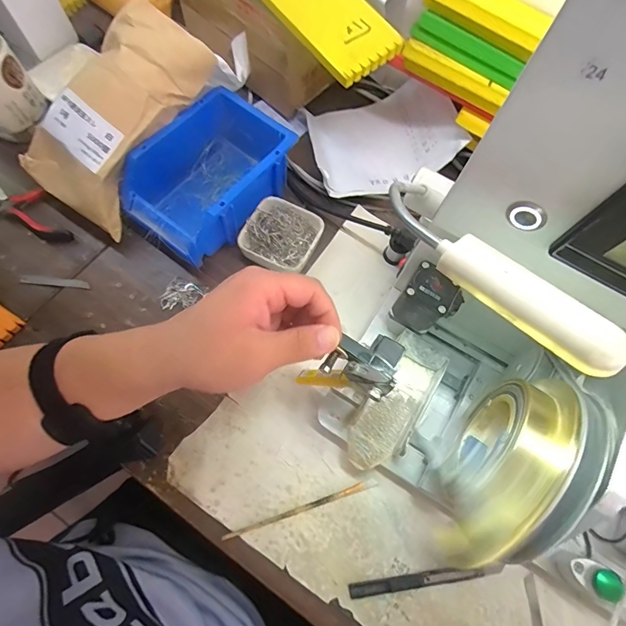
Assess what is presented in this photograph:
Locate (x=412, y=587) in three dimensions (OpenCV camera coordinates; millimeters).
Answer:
(91, 252, 353)

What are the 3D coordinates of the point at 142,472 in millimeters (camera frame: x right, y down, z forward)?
(-165, 154, 375)

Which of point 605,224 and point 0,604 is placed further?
point 0,604

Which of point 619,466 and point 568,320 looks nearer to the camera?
point 568,320

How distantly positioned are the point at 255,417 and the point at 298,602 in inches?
6.66

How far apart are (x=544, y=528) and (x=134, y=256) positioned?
18.02 inches

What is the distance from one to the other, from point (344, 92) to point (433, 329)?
1.216 feet

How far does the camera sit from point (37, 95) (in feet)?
1.628

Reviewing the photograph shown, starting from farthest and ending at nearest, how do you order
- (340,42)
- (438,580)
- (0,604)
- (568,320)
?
(340,42) → (438,580) → (0,604) → (568,320)

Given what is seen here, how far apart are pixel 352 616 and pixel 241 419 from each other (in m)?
0.203

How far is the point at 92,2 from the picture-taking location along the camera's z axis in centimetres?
60.2

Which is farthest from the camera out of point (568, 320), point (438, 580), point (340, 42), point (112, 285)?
point (112, 285)

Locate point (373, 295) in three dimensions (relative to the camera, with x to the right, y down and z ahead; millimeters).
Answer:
(72, -20, 463)

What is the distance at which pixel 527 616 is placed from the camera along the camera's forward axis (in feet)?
1.159

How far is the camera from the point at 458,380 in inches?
15.88

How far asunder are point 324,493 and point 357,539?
0.050 meters

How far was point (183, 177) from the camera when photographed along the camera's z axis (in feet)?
1.575

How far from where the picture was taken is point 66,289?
442 millimetres

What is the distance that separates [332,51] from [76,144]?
0.917 ft

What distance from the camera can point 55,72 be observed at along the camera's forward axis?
0.548 meters

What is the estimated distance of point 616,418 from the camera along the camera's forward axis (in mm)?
222

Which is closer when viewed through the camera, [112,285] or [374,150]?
[112,285]

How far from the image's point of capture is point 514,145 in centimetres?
19.5
